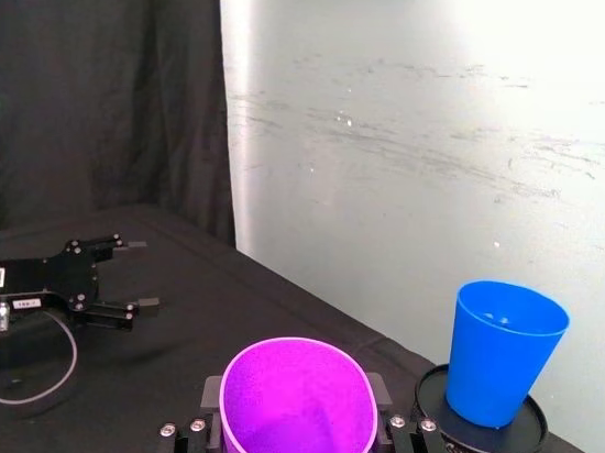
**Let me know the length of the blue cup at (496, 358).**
3.7 inches.

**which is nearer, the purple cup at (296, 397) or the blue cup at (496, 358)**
The purple cup.

